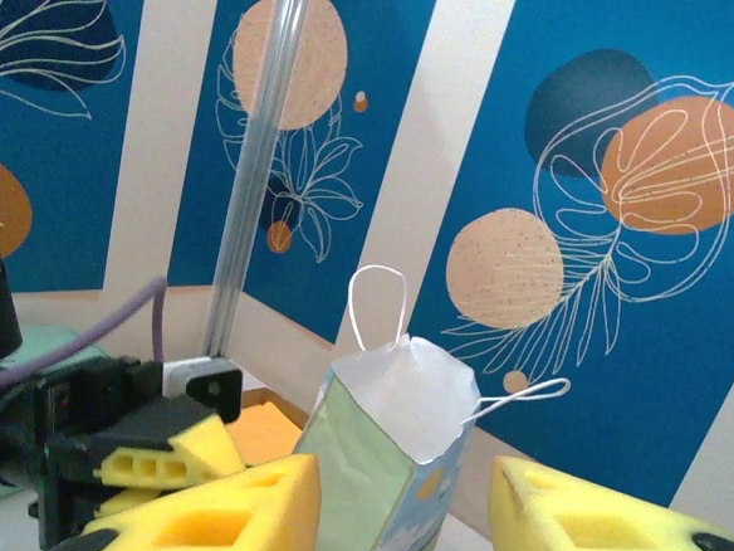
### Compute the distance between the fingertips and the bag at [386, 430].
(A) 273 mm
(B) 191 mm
A

